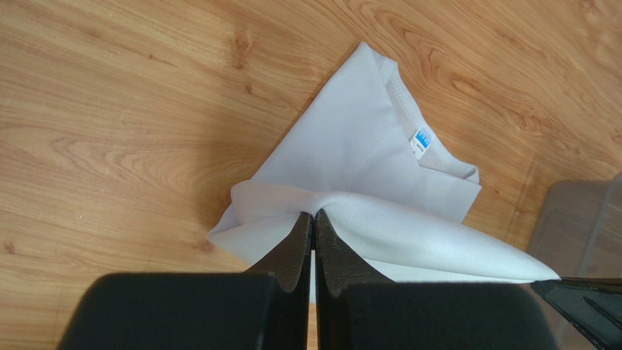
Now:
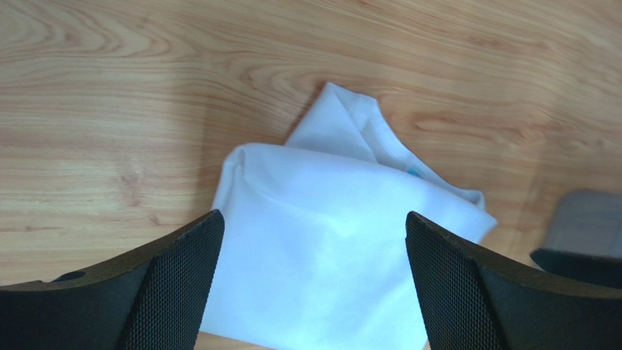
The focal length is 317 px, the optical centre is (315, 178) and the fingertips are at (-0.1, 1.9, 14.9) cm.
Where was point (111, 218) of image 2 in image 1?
[216, 73]
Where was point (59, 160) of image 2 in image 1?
[195, 7]
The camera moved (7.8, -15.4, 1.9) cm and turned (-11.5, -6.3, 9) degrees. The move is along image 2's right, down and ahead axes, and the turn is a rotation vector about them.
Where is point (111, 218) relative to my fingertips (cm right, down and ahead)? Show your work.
In image 1: (216, 73)
Lens distortion: small
With the camera's turn undone = (216, 73) rotated by (11.5, 6.3, -9) degrees = (225, 17)
Parallax in y = 17 − 218 = -201 px
Pixels from centre = 17 − 178 = -161 px
Depth = (focal length × move down − pixels from centre × move ahead) ÷ parallax = (317 × (-15.4) − (-161) × 1.9) ÷ (-201) = (-4881.8 − (-305.9)) ÷ (-201) = -4575.9 ÷ (-201) = 22.8 cm
Right of the camera ≈ -14.9 cm
Down from the camera ≈ 2.9 cm
From the fingertips = (right, down, depth) − fingertips = (-14.9, 2.9, 22.8) − (-0.1, 1.9, 14.9) = (-14.8, 1.0, 7.9) cm
Between the fingers? no
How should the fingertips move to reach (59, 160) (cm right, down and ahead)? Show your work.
In image 1: (195, 7)
Lens distortion: small
With the camera's turn undone = (195, 7) rotated by (11.5, 6.3, -9) degrees = (188, -55)
Parallax in y = -55 − 160 = -215 px
Pixels from centre = -55 − 178 = -233 px
Depth = (focal length × move down − pixels from centre × move ahead) ÷ parallax = (317 × (-15.4) − (-233) × 1.9) ÷ (-215) = (-4881.8 − (-442.7)) ÷ (-215) = -4439.1 ÷ (-215) = 20.6 cm
Right of the camera ≈ -16.9 cm
Down from the camera ≈ -1.2 cm
From the fingertips = (right, down, depth) − fingertips = (-16.9, -1.2, 20.6) − (-0.1, 1.9, 14.9) = (-16.8, -3.1, 5.7) cm
Between the fingers? no
